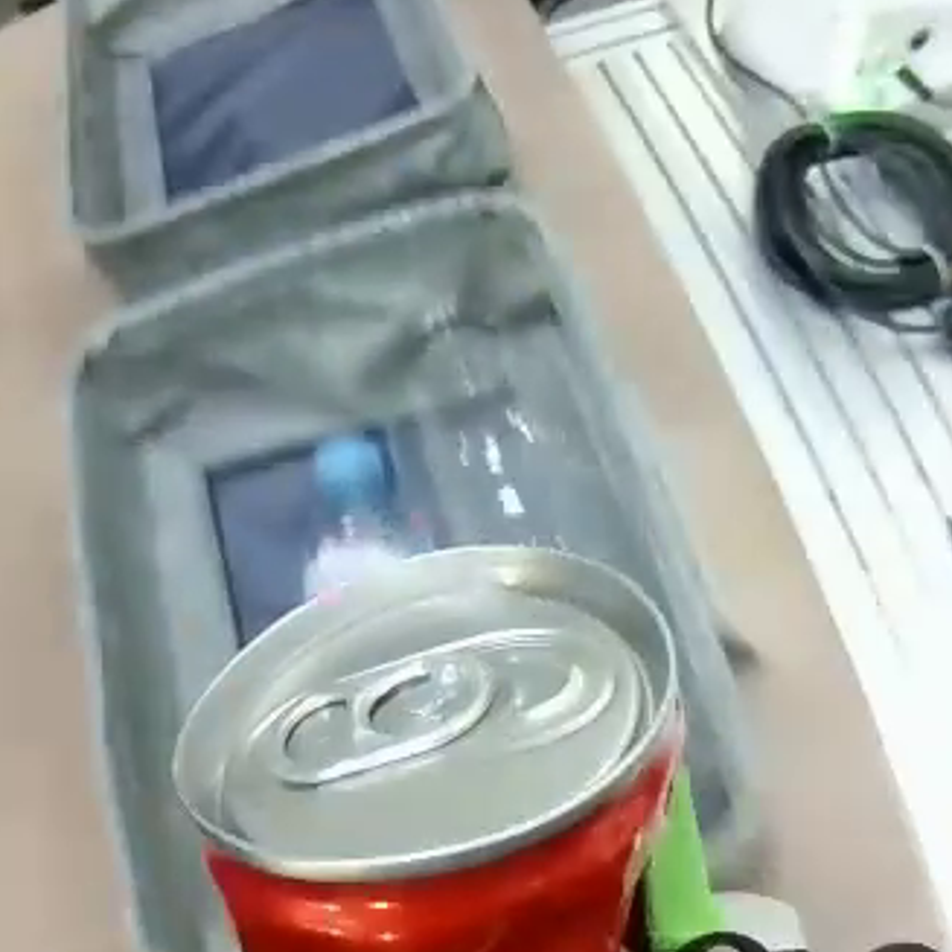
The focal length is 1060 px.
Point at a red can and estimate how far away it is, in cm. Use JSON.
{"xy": [426, 775], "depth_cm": 10.2}
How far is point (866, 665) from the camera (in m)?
0.540
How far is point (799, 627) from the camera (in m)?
0.425
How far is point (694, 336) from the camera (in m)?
0.487
